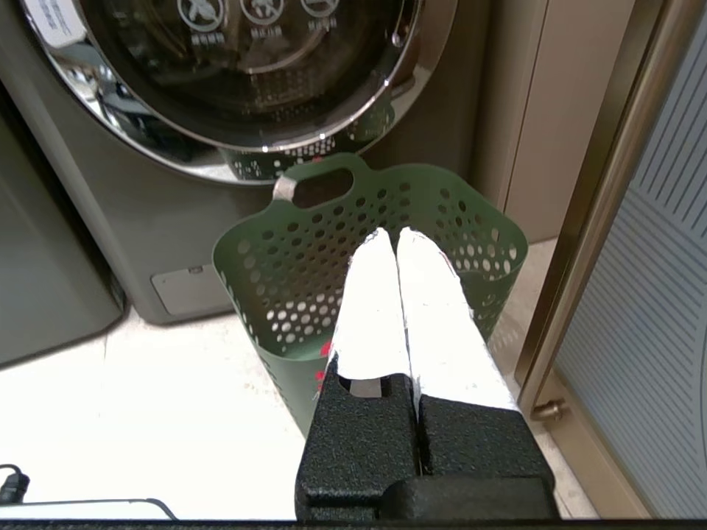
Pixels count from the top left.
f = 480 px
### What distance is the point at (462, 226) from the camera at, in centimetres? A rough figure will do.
Approximately 75 cm.

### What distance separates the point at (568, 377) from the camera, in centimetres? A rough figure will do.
Approximately 70 cm.

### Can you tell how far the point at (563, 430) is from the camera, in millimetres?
Approximately 724 mm.

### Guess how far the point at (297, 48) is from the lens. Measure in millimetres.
Approximately 643 mm.

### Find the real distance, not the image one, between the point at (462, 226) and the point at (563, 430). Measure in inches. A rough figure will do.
Approximately 14 in.

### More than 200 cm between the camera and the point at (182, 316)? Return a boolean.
False

